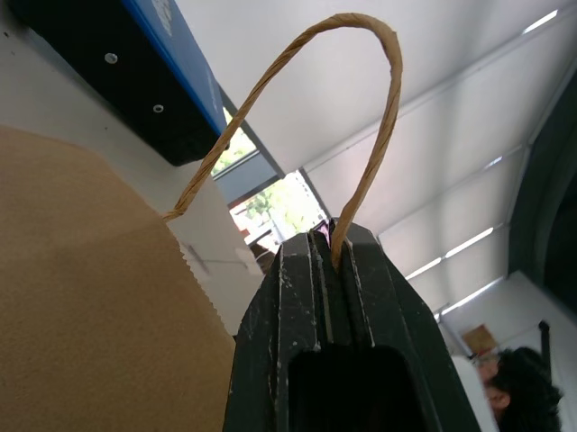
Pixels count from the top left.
Please report the distance between the lens and pixel (172, 62). 0.404 m
how far past pixel (345, 309) is pixel (198, 89), depth-wise 0.416 m
Give me the range from the camera to pixel (165, 154). 0.546 m
ok so pixel (151, 129) and pixel (356, 292), which one is further away from the camera in this shot Pixel (151, 129)
Please report the distance between the lens and pixel (105, 90). 0.411 m
